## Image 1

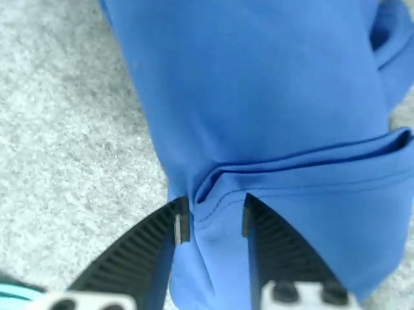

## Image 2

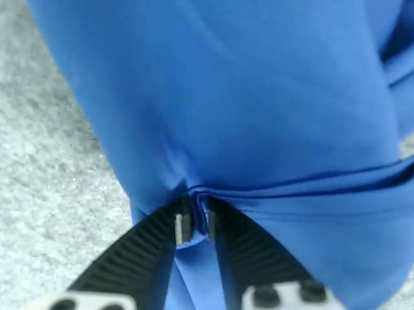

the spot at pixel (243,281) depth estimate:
84 millimeters
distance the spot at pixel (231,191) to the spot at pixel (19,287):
120 millimeters
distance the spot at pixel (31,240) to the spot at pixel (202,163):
86 millimeters
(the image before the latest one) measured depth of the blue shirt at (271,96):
128 millimeters
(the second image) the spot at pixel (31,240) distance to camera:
133 millimeters
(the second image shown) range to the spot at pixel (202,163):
124 millimeters
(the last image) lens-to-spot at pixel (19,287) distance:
149 millimeters
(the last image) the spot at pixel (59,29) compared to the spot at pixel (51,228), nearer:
The spot at pixel (59,29)
